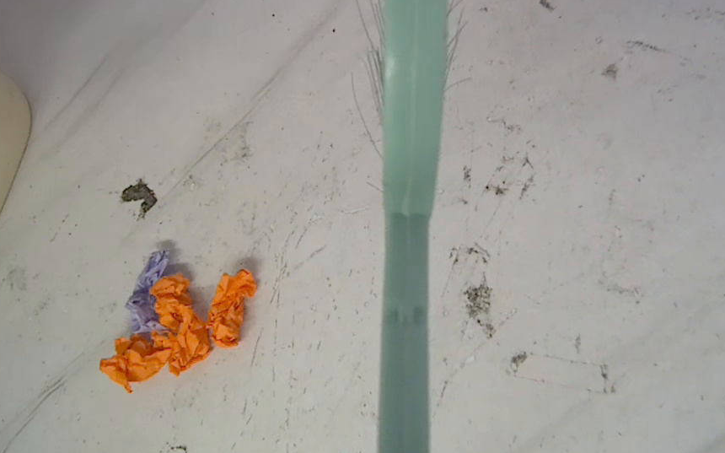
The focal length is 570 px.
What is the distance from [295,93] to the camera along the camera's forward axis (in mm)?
383

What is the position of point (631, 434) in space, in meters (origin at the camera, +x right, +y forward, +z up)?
(0.132, 0.274, -0.094)

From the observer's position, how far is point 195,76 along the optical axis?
41.8 cm

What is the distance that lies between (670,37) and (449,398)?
22.0 centimetres

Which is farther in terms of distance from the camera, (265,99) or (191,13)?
(191,13)

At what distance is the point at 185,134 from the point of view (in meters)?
0.413

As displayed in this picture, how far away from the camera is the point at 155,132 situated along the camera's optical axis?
16.69 inches

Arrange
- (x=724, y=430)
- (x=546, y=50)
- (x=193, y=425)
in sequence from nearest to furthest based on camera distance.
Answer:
(x=724, y=430)
(x=546, y=50)
(x=193, y=425)

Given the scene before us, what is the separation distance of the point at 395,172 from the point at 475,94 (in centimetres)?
25.1

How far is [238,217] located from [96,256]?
0.119m

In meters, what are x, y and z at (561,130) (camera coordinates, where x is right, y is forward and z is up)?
(0.112, 0.311, 0.051)

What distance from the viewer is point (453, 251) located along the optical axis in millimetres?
324

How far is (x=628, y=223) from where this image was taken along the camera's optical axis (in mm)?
290

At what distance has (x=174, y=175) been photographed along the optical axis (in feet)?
1.346

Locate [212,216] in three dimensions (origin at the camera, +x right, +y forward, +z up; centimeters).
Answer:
(-10.1, 39.2, 0.7)

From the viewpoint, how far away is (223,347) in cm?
37.1

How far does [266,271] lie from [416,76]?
29.1 cm

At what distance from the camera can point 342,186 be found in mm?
358

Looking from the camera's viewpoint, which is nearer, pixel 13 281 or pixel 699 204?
pixel 699 204

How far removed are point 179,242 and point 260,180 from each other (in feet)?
0.233

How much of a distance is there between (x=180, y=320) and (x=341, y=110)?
0.535 ft

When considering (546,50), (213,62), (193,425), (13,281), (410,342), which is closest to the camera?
(410,342)

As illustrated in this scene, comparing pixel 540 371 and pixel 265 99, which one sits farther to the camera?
pixel 265 99
